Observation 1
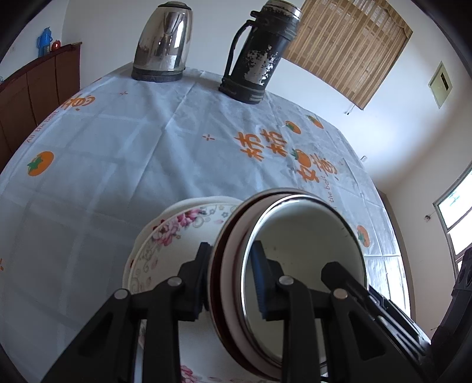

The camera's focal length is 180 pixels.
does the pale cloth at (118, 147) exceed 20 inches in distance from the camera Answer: no
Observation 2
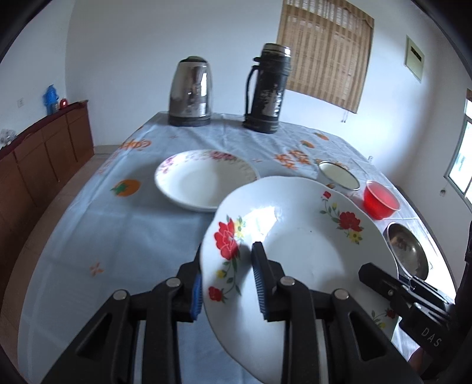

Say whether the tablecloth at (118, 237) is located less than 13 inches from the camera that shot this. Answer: yes
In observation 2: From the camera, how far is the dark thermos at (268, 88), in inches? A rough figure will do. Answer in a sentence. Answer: I'd say 20 inches.
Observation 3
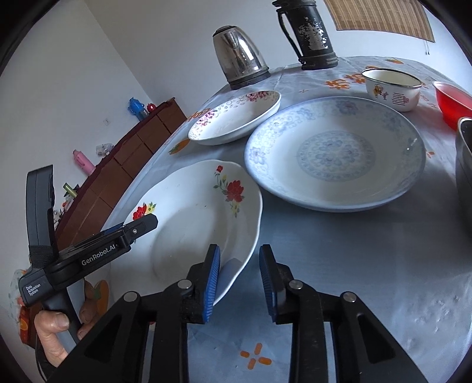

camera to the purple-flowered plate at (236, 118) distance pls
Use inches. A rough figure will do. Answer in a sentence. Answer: It's 13 inches away.
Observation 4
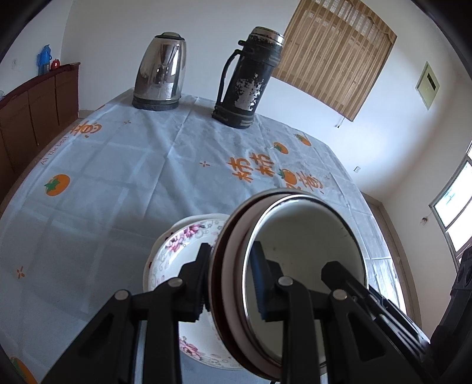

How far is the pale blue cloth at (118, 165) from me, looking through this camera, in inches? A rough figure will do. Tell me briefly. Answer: Estimated at 11 inches.
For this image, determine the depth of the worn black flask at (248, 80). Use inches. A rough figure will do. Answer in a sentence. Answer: I'd say 16 inches.
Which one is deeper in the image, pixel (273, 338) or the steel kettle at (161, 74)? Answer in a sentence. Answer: My answer is the steel kettle at (161, 74).
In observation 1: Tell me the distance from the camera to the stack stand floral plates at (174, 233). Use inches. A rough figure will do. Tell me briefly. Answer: Depth: 6 inches.
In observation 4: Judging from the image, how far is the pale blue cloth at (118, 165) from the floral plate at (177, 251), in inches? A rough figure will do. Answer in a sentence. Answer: I'd say 8 inches.
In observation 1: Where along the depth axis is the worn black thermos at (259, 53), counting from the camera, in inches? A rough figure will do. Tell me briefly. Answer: 13 inches from the camera.
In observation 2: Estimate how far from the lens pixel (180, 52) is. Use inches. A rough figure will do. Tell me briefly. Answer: 50 inches, roughly.
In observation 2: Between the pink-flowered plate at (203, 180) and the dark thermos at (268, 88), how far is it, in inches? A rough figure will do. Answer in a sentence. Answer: It comes to 16 inches.
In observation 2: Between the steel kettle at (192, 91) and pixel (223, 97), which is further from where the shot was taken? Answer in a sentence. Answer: My answer is pixel (223, 97).
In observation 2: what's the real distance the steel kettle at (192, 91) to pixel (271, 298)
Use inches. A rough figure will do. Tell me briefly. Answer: Roughly 24 inches in a straight line.
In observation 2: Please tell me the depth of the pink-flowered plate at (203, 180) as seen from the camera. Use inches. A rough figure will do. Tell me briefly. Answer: Approximately 13 inches.
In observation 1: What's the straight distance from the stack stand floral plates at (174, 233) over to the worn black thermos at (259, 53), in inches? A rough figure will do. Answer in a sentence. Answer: That's roughly 18 inches.
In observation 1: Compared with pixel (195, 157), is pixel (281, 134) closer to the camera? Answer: no
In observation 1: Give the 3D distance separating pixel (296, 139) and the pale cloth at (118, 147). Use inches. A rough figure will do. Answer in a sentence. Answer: That's roughly 16 inches.
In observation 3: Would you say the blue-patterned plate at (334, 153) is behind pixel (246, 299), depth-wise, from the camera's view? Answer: yes
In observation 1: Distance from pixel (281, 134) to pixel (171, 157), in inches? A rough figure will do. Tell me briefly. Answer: Best guess: 11 inches.
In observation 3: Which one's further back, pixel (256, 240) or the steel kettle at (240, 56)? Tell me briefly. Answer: The steel kettle at (240, 56), by depth.
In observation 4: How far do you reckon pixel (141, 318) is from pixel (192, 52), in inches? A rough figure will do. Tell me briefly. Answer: Somewhere around 74 inches.
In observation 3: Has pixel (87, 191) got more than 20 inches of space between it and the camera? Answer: yes
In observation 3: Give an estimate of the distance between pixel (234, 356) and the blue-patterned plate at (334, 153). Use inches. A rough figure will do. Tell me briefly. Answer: Roughly 8 inches.
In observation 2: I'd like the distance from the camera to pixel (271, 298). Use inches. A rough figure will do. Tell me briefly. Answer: 3 inches.
